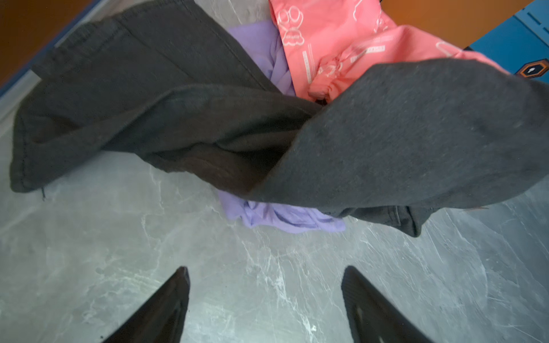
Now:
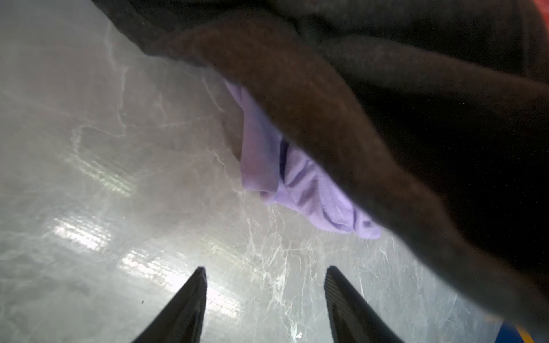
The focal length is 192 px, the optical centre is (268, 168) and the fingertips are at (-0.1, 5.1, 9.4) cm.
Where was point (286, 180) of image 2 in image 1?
[250, 206]
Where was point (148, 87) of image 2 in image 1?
[171, 186]
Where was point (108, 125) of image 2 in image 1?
[156, 211]
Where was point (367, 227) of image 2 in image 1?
[327, 221]
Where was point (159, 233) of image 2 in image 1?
[191, 262]
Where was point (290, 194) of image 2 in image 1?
[257, 214]
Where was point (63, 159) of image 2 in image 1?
[138, 233]
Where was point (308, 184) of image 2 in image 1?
[264, 204]
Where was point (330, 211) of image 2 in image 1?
[287, 216]
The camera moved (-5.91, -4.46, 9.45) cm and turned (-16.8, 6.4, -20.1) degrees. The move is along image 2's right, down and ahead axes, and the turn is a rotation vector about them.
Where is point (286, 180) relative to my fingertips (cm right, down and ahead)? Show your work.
In image 1: (250, 206)
Lens distortion: small
Corrected for the turn = (250, 206) rotated by (16.8, -6.4, 20.1) degrees = (226, 138)
Shift in x = 226 - 286 = -60 px
Pixels from centre = 226 - 268 = -42 px
Depth = (focal length * move right - pixels from centre * move ahead) / shift = (192 * (-5.91) - (-42) * 9.45) / (-60) = (-1134.72 - (-396.9)) / (-60) = -737.82 / (-60) = 12.3 cm
Right of the camera = (x - centre x) * depth / focal length = (286 - 268) * 12.3 / 192 = 1.2 cm
Down from the camera = (y - centre y) * depth / focal length = (180 - 168) * 12.3 / 192 = 0.8 cm
Offset = (right, down, depth) - fingertips = (1.2, 0.8, 12.3) - (-0.1, 5.1, 9.4) = (1.3, -4.3, 2.9) cm
Between the fingers? no
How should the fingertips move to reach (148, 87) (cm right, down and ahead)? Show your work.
In image 1: (171, 186)
Lens distortion: small
Corrected for the turn = (171, 186) rotated by (16.8, -6.4, 20.1) degrees = (148, 87)
Shift in x = 148 - 148 = 0 px, too small to triangulate
Depth: about 11.6 cm
Right of the camera: about -7.2 cm
Down from the camera: about -4.6 cm
Offset = (right, down, depth) - fingertips = (-7.2, -4.6, 11.6) - (-0.1, 5.1, 9.4) = (-7.1, -9.7, 2.2) cm
Between the fingers? no
